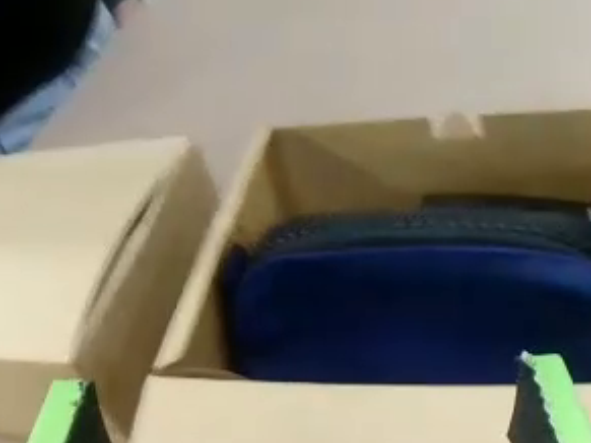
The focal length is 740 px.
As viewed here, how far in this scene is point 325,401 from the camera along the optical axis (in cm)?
29.3

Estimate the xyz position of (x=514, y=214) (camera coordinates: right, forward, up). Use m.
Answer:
(0.103, 0.335, 0.003)

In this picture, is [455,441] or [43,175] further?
[43,175]

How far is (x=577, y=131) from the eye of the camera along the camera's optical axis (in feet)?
1.306

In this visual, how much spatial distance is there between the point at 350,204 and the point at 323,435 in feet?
0.736

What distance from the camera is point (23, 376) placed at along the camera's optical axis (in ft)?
1.153

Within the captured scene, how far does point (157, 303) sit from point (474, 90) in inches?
12.13

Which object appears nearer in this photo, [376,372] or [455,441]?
[455,441]

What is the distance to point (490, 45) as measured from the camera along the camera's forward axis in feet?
1.989

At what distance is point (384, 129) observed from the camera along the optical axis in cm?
43.3

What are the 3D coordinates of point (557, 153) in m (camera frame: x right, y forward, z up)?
(0.154, 0.413, 0.039)

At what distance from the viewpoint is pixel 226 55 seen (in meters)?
0.708

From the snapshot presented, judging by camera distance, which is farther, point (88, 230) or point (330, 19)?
point (330, 19)

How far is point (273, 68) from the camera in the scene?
667mm

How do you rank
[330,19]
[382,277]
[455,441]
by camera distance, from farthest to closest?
[330,19], [382,277], [455,441]

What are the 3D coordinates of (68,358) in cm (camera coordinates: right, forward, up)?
(-10.8, 33.5, -6.6)

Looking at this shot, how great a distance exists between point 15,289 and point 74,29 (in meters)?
0.543

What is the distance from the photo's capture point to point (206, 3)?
2.687ft

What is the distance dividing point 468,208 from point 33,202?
0.265 m

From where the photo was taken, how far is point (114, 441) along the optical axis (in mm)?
381

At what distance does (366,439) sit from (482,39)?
0.439 meters

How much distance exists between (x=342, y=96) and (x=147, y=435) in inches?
14.60

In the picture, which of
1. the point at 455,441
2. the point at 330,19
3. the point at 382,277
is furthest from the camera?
the point at 330,19
